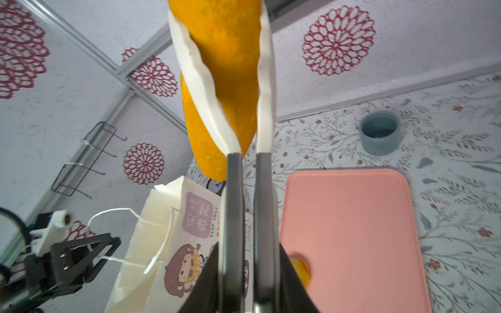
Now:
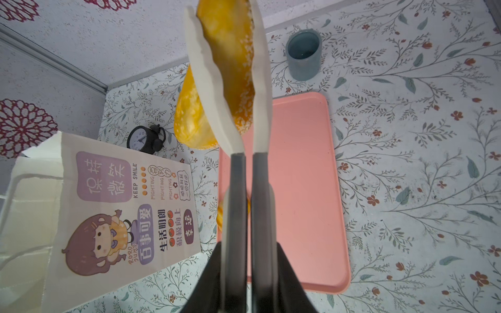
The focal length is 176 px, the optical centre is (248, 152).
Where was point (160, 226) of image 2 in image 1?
hidden
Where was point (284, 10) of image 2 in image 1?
[358, 89]
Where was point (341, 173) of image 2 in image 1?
[430, 272]
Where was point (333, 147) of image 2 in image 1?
[417, 236]
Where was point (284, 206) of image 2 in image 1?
[350, 291]
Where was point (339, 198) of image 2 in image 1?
[428, 305]
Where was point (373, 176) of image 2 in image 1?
[482, 290]
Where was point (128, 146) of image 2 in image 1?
[209, 188]
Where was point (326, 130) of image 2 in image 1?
[407, 214]
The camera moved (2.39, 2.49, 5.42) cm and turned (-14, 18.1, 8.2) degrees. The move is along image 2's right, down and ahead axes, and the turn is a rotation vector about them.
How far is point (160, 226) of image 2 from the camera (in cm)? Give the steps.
In image 1: hidden, so can't triangulate
Depth ≈ 33.7 cm
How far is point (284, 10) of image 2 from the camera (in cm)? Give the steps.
In image 1: (358, 89)
Lens distortion: small, but non-square pixels can throw off triangulation
Depth ≈ 49.7 cm
